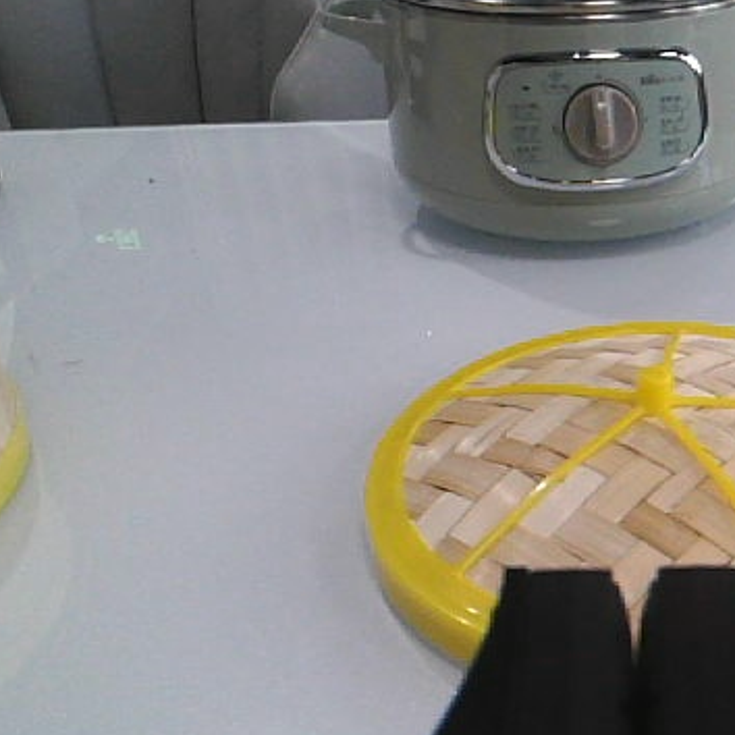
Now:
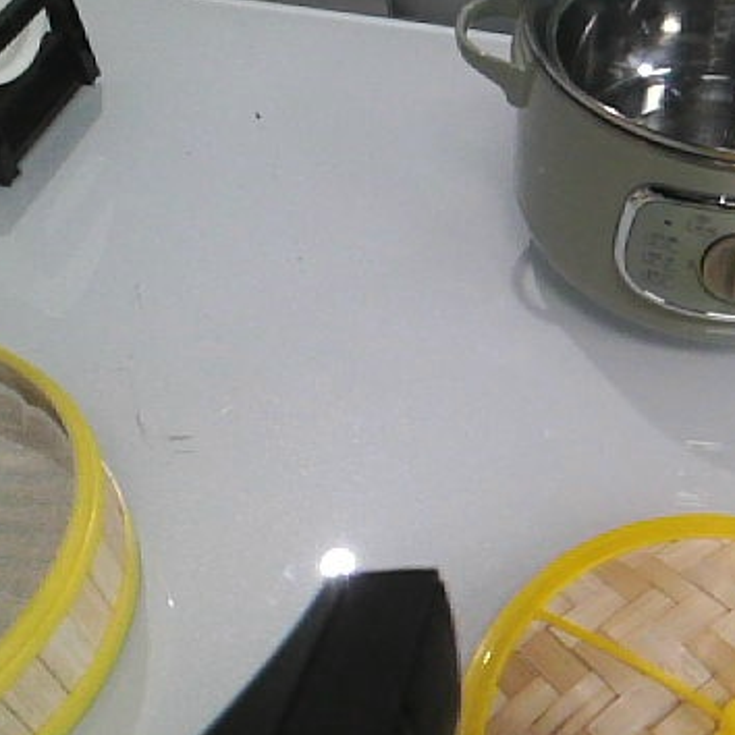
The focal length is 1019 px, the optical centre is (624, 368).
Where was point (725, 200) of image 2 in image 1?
[573, 55]
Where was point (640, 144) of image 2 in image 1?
[491, 20]
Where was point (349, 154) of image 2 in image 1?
[240, 192]
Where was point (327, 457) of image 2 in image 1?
[226, 356]
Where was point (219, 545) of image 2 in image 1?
[115, 419]
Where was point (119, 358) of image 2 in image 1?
[12, 324]
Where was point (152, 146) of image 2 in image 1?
[49, 207]
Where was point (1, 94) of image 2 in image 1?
out of view
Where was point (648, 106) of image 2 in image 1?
hidden
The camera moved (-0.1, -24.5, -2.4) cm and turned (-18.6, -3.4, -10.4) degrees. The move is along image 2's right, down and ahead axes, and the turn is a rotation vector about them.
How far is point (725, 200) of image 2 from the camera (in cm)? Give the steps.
Same point in image 1: (573, 55)
Lens distortion: small
Corrected for the turn = (573, 55) rotated by (18.6, 3.4, 10.4) degrees = (731, -361)
Disparity in y = -361 - 200 = -561 px
Pixels from centre = -361 - 368 = -729 px
Depth = (focal length · move down - pixels from centre · move ahead) / disparity = (1019 · (-24.5) - (-729) · (-2.4)) / (-561) = (-24965.5 - 1749.6) / (-561) = -26715.1 / (-561) = 47.6 cm
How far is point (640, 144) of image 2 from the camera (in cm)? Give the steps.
Same point in image 1: (491, 20)
Lens distortion: small
Corrected for the turn = (491, 20) rotated by (18.6, 3.4, 10.4) degrees = (644, -426)
Disparity in y = -426 - 144 = -570 px
Pixels from centre = -426 - 368 = -794 px
Depth = (focal length · move down - pixels from centre · move ahead) / disparity = (1019 · (-24.5) - (-794) · (-2.4)) / (-570) = (-24965.5 - 1905.6) / (-570) = -26871.1 / (-570) = 47.1 cm
